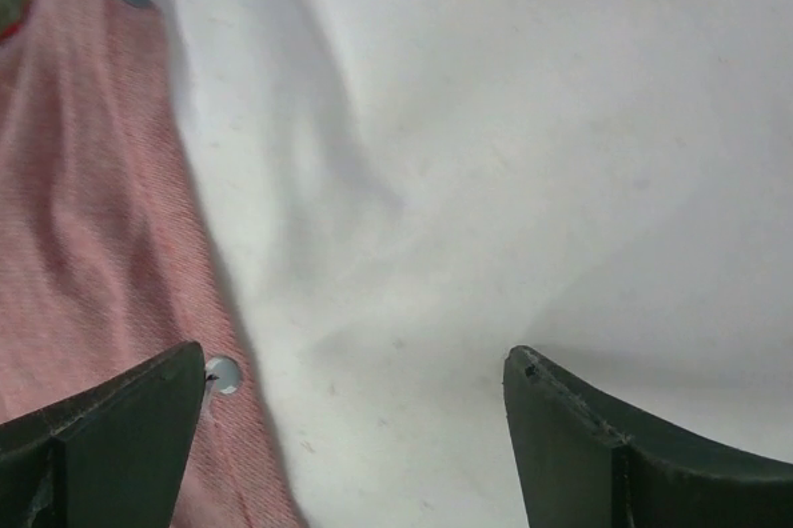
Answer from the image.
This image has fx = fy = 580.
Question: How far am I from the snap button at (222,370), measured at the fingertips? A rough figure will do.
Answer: 5cm.

